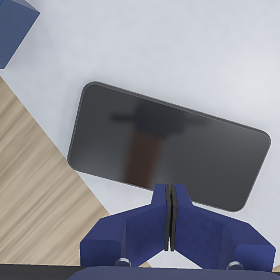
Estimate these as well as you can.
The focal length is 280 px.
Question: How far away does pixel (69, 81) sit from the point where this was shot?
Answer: approximately 8.4 in

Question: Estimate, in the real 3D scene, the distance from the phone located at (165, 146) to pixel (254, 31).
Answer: approximately 4.2 in

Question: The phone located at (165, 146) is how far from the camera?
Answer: approximately 8.5 in

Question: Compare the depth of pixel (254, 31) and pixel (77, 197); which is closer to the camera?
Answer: pixel (254, 31)

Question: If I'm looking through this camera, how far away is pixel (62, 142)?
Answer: approximately 8.9 in

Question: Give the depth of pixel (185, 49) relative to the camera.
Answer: approximately 8.0 in

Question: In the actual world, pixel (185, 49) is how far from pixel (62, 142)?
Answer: approximately 4.7 in

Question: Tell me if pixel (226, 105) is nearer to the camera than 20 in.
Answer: yes

